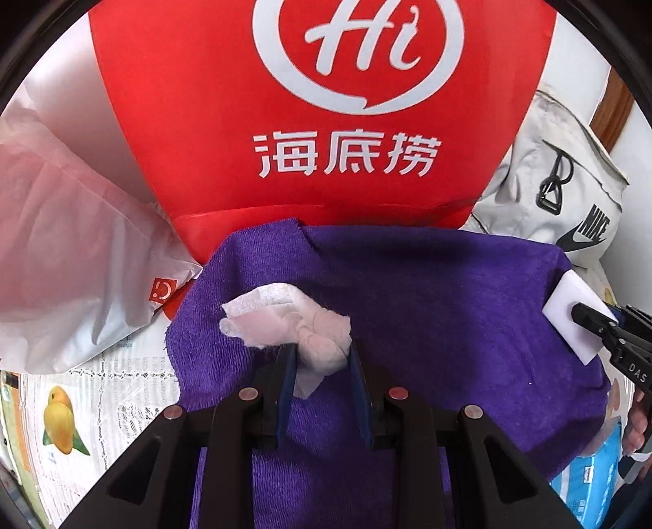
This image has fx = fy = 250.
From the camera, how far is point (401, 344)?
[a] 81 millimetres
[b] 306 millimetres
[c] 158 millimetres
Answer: c
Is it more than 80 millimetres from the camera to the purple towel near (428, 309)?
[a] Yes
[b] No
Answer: a
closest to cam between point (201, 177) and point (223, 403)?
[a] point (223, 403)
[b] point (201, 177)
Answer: a
